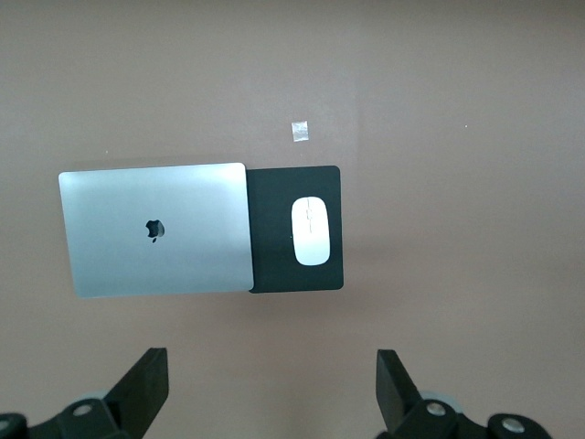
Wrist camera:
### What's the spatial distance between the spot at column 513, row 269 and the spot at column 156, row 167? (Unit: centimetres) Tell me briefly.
Estimated: 61.3 cm.

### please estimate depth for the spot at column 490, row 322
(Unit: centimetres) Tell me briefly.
Close to 60.8 cm.

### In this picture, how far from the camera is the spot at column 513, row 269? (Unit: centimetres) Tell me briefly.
59.4 cm or so.

